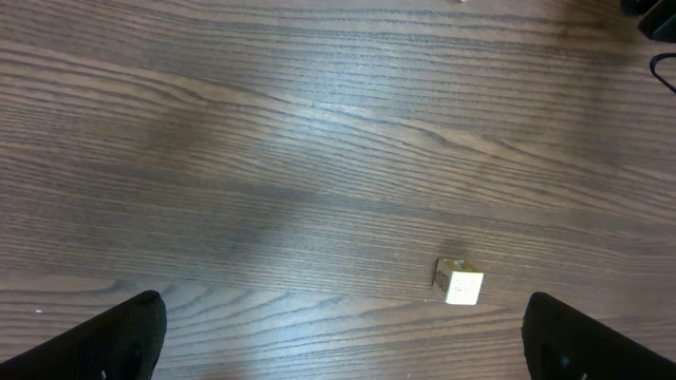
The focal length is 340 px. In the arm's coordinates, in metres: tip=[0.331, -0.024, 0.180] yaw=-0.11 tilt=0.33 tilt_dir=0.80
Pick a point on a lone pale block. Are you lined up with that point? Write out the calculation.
Lone pale block: at (459, 285)
Spot straight below the gripper: (290, 186)
Error right in the image ≈ 0.141 m
Error up in the image ≈ -0.086 m
Image right, in the arm's axes = (cos(yaw), sin(yaw)) = (cos(-0.11), sin(-0.11)) = (0.994, -0.110)
Image up, in the arm's axes = (-sin(yaw), cos(yaw)) = (0.110, 0.994)
Move = error right × image right + error up × image up = 0.141 × (0.994, -0.110) + (-0.086) × (0.110, 0.994) = (0.131, -0.101) m
Goal = tip + move = (0.331, -0.024) + (0.131, -0.101) = (0.462, -0.125) m
Distance to move = √(0.131² + (-0.101)²) = 0.165 m
Lined up (within 0.02 m)? 0.165 ≥ 0.02, so no
